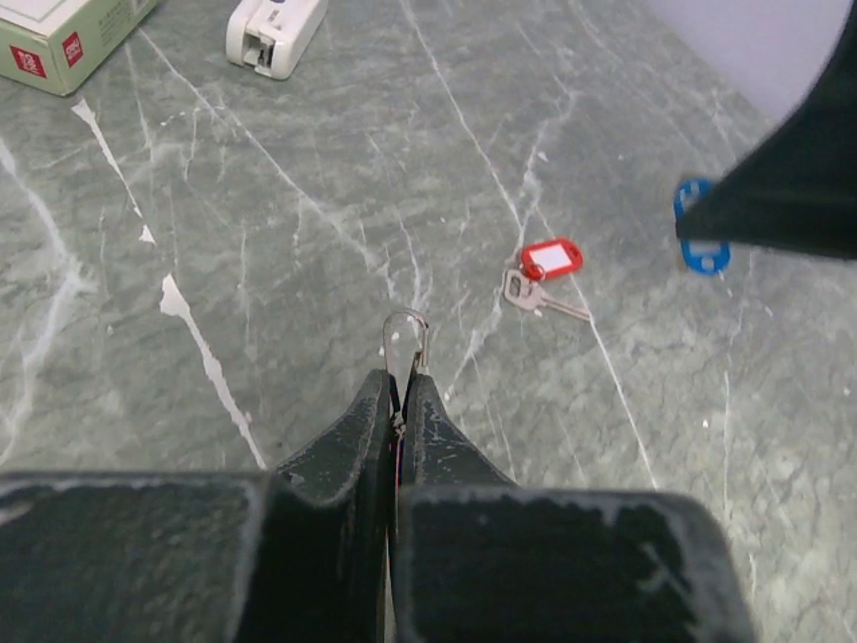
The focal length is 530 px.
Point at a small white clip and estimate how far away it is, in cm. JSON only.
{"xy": [269, 32], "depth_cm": 29.5}
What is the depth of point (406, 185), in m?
0.304
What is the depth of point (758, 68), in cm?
58.5
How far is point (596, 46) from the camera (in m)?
0.500
